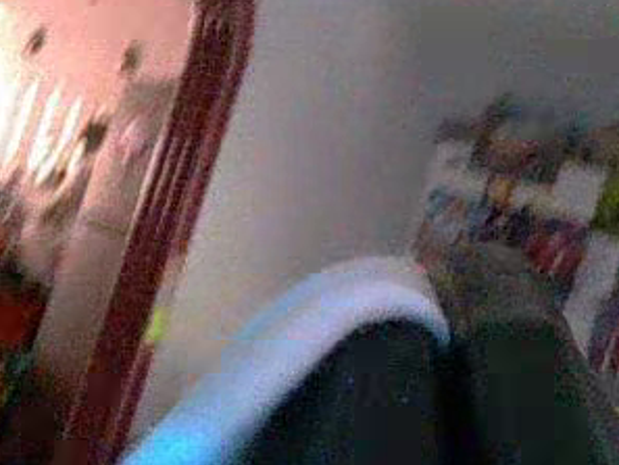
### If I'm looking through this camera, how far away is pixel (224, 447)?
Looks like 6.7cm.

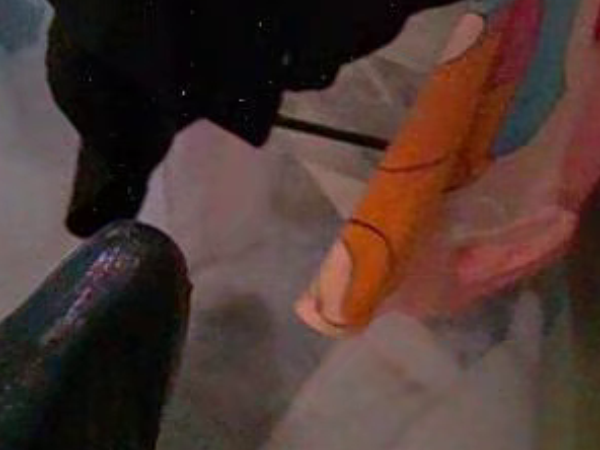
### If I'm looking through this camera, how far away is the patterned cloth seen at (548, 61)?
Looks like 49.5cm.

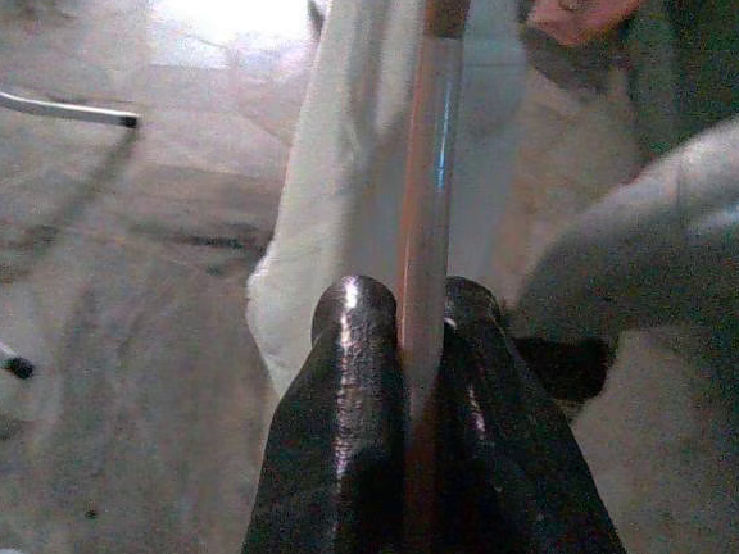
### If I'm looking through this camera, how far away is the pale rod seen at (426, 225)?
Looks like 7.2cm.

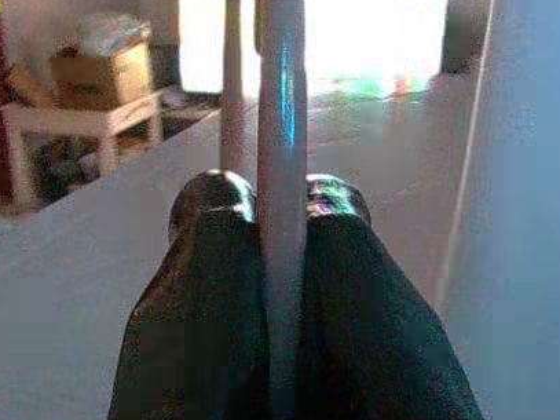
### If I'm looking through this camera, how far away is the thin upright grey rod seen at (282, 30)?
Looks like 7.4cm.

